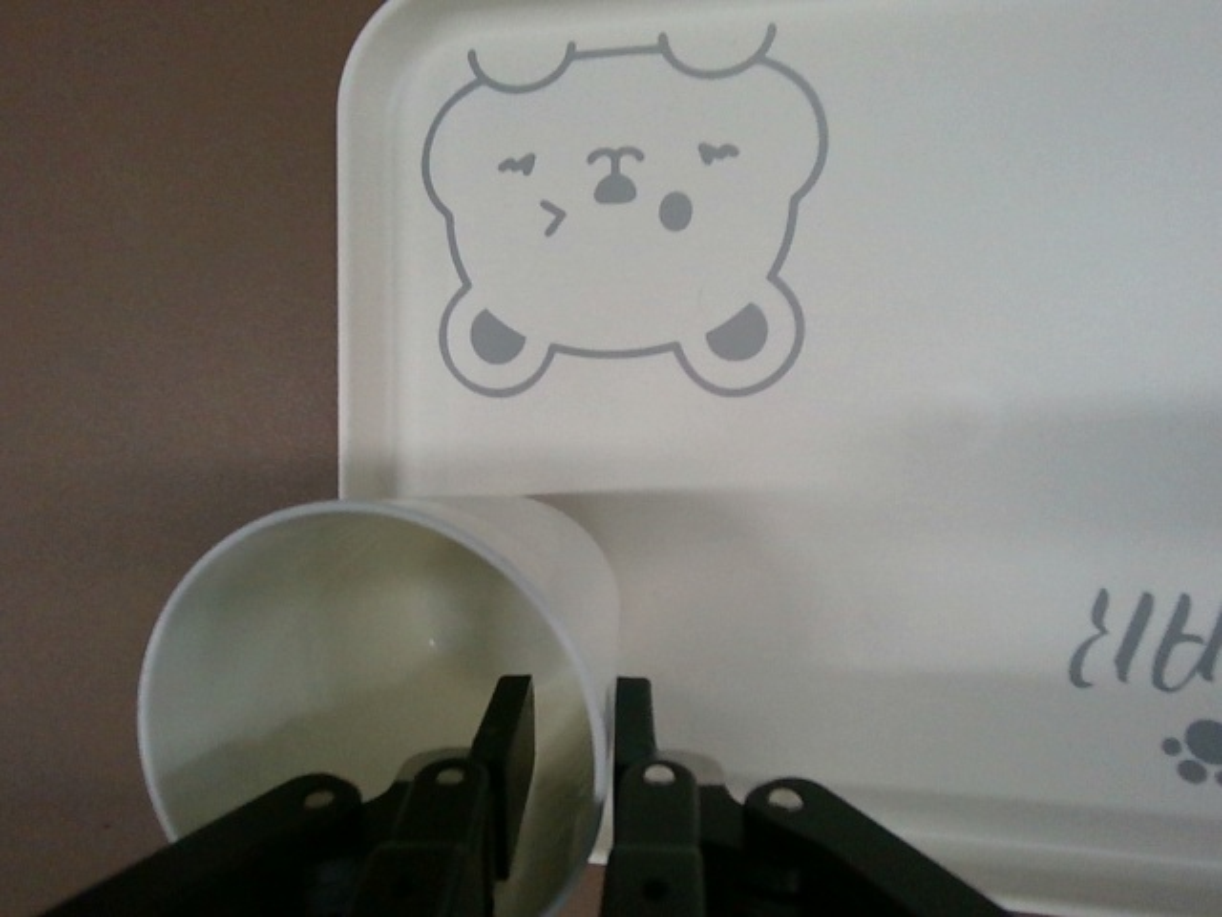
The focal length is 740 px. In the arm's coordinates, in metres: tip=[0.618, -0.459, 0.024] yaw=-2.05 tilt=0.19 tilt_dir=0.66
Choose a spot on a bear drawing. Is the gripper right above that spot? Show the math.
Bear drawing: at (621, 230)
Going straight down, the gripper lands at: (570, 746)
Gap right in the picture ≈ 0.010 m
Gap up in the picture ≈ 0.122 m
Picture right, in the arm's axes = (cos(yaw), sin(yaw)) = (cos(-2.05), sin(-2.05)) = (-0.461, -0.887)
Picture up, in the arm's axes = (-sin(yaw), cos(yaw)) = (0.887, -0.461)
Move = gap right · picture right + gap up · picture up = 0.010 · (-0.461, -0.887) + 0.122 · (0.887, -0.461) = (0.104, -0.065) m
New position = tip + move = (0.618, -0.459) + (0.104, -0.065) = (0.722, -0.524) m
Distance to move = √(0.104² + (-0.065)²) = 0.123 m
Lined up (within 0.02 m)? 0.123 ≥ 0.02, so no
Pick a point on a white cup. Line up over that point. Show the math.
White cup: at (363, 669)
Going straight down, the gripper lands at: (570, 746)
Gap right in the picture ≈ -0.053 m
Gap up in the picture ≈ 0.014 m
Picture right, in the arm's axes = (cos(yaw), sin(yaw)) = (cos(-2.05), sin(-2.05)) = (-0.461, -0.887)
Picture up, in the arm's axes = (-sin(yaw), cos(yaw)) = (0.887, -0.461)
Move = gap right · picture right + gap up · picture up = -0.053 · (-0.461, -0.887) + 0.014 · (0.887, -0.461) = (0.037, 0.041) m
New position = tip + move = (0.618, -0.459) + (0.037, 0.041) = (0.655, -0.418) m
Distance to move = √(0.037² + 0.041²) = 0.055 m
Lined up before moving (within 0.02 m)? 0.055 ≥ 0.02, so no
